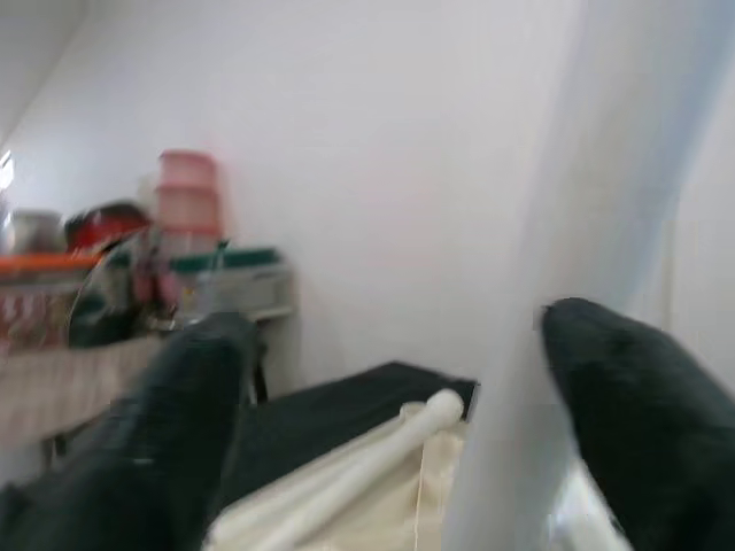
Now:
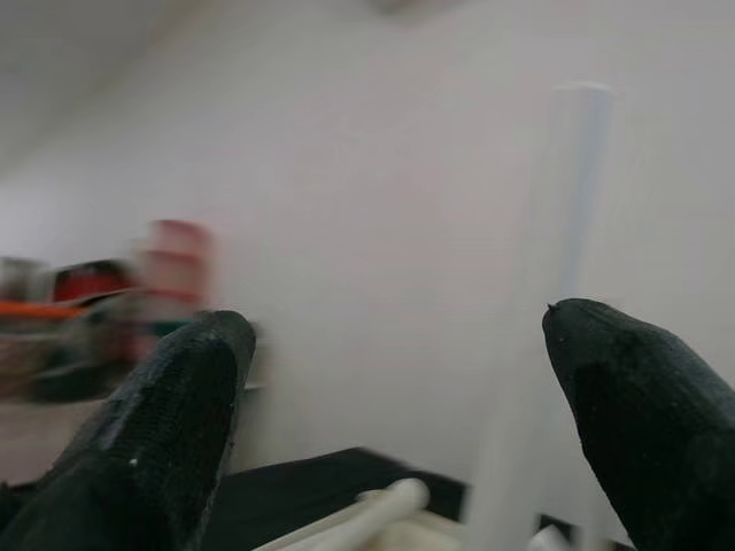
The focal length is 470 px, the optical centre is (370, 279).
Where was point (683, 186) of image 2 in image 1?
out of view
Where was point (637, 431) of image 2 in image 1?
on the gripper
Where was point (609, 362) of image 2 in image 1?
on the gripper
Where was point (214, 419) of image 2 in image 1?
on the gripper
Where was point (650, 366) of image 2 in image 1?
on the gripper
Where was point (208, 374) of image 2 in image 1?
on the gripper
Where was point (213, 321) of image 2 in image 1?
on the gripper
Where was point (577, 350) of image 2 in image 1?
on the gripper
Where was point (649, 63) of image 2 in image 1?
out of view
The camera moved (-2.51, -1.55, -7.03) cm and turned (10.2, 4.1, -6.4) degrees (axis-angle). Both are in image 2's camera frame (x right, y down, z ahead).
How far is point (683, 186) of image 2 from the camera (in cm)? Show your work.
Same point in image 1: out of view, so can't triangulate
Depth ≈ 79.8 cm
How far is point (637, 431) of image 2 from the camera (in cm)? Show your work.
Same point in image 1: it moves with the camera, so can't triangulate
Depth ≈ 6.9 cm
